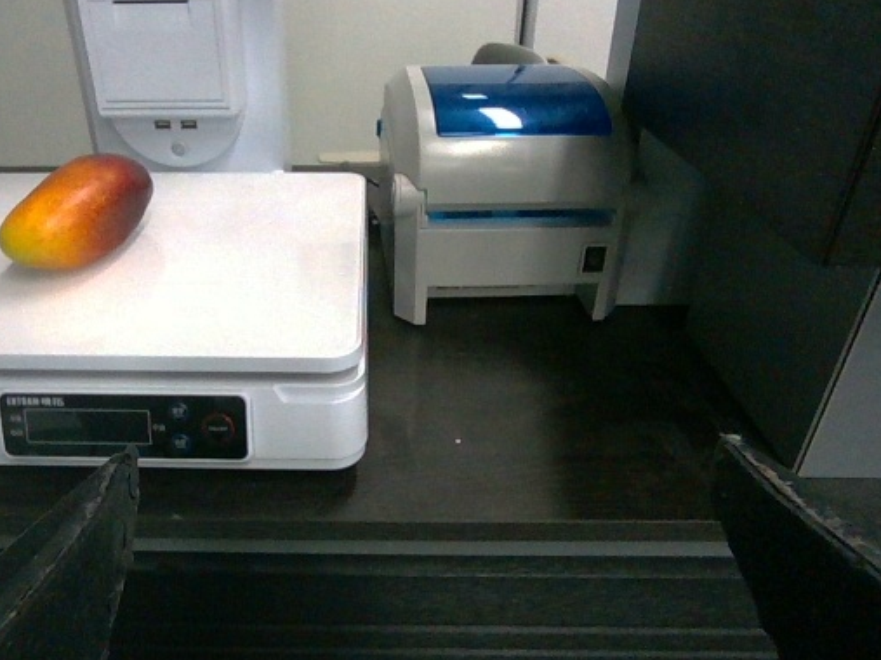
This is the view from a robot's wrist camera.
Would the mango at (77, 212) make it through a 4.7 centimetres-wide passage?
no

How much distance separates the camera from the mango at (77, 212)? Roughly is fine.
42 centimetres

